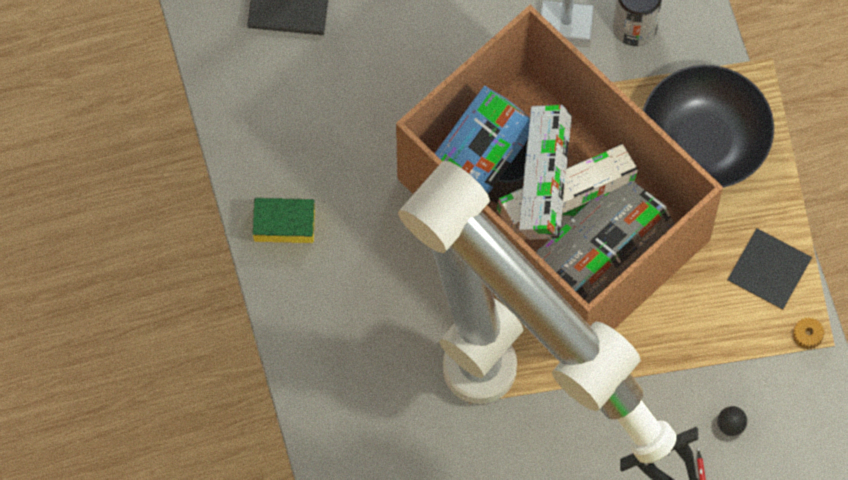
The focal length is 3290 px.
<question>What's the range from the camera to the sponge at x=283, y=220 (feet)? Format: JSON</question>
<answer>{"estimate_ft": 15.4}</answer>
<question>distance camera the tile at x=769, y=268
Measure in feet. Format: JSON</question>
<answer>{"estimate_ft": 15.5}</answer>
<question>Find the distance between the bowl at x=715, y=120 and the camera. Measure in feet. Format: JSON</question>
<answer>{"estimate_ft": 15.7}</answer>
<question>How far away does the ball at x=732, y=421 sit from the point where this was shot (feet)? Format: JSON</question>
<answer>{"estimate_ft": 15.1}</answer>
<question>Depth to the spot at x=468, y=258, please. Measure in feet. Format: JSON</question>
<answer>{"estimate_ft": 13.7}</answer>
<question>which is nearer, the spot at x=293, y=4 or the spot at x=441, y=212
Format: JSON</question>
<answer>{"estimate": "spot at x=441, y=212"}</answer>
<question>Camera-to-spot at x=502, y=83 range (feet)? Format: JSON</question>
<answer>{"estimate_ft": 15.7}</answer>
